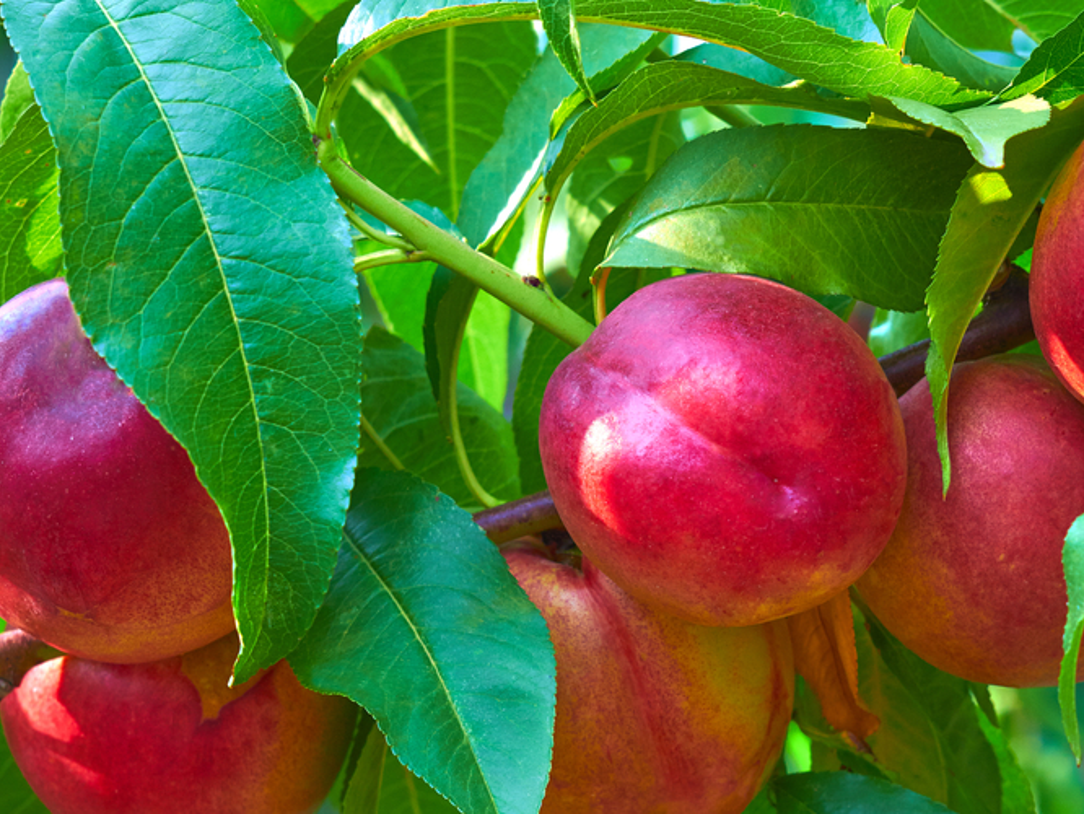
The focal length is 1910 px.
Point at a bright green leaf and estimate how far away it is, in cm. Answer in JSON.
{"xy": [798, 210], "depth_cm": 37.8}
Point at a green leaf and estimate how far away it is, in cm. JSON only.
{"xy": [1018, 197], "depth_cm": 36.2}
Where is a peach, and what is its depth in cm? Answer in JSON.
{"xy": [72, 495], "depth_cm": 35.1}
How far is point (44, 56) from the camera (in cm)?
33.9
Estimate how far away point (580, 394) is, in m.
0.356
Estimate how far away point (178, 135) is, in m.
0.341
